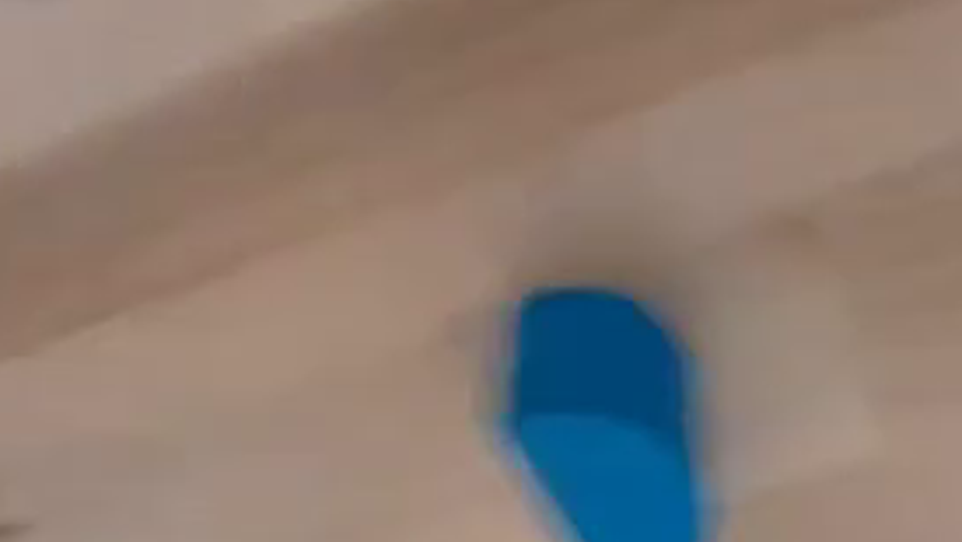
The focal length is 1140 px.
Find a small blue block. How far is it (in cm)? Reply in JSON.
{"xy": [606, 452], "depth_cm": 15.4}
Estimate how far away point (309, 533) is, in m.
0.203
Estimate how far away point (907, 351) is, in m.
0.178
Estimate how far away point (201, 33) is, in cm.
14.3
